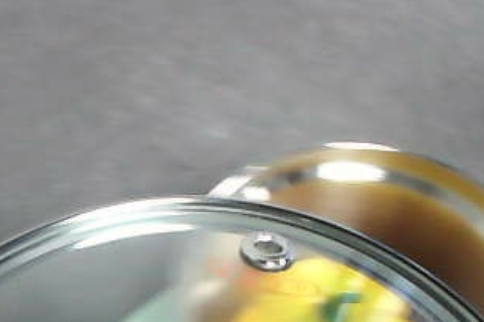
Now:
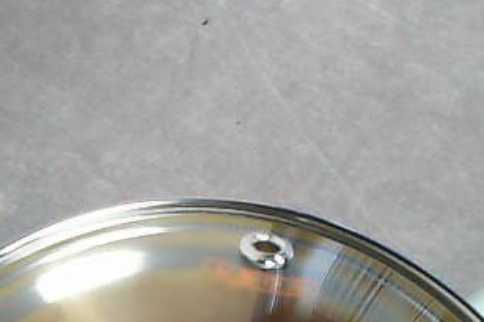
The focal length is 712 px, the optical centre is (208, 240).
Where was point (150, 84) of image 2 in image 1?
[341, 63]
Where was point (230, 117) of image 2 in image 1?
[398, 97]
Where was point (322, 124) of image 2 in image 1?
[469, 115]
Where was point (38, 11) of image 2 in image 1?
out of view
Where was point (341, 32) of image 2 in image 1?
out of view
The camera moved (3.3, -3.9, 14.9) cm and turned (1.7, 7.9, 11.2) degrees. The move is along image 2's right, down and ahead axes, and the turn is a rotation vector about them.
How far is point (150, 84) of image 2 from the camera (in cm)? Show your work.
Same point in image 1: (341, 63)
Lens distortion: small
Corrected for the turn = (341, 63) rotated by (-1.7, -7.9, -11.2) degrees = (207, 75)
Parallax in x = 207 - 150 = 57 px
Pixels from centre = 207 - 208 = -1 px
Depth = (focal length × move right - pixels from centre × move ahead) / parallax = (712 × 3.3 - (-1) × 14.9) / 57 = (2349.6 - (-14.9)) / 57 = 2364.5 / 57 = 41.5 cm
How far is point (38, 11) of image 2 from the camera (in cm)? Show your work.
Same point in image 1: out of view, so can't triangulate
Depth by eye ≈ 45.5 cm
